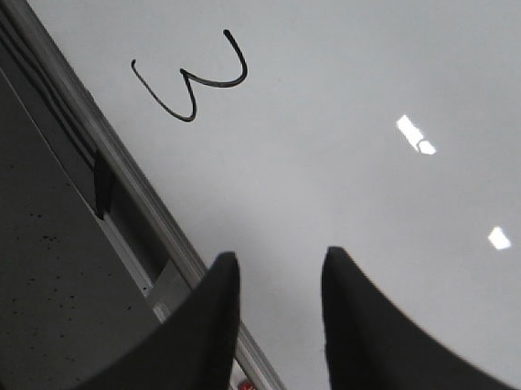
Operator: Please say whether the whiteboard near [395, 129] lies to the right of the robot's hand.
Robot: yes
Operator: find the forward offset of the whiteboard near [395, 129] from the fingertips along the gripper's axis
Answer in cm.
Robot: 16.1 centimeters
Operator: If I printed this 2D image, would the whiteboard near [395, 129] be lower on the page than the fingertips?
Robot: no
